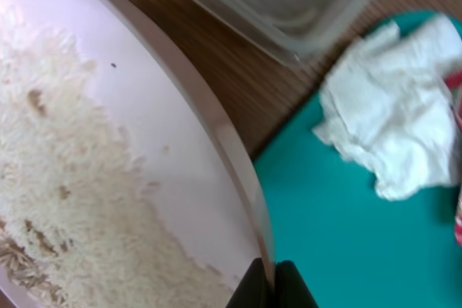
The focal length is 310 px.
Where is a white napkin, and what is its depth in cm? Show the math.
Position in the image: (389, 125)
Opposite edges: (385, 197), (395, 23)
Apparent size = sqrt((395 - 385)^2 + (197 - 23)^2) = 174 px
Real size ≈ 13.1 cm
Depth = focal length * real size / apparent size = 310 * 13.1 / 174 = 23.3 cm
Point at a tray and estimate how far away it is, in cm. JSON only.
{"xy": [375, 254], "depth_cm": 27.7}
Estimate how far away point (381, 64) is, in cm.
22.2
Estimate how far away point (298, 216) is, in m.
0.272
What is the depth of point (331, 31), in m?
0.236
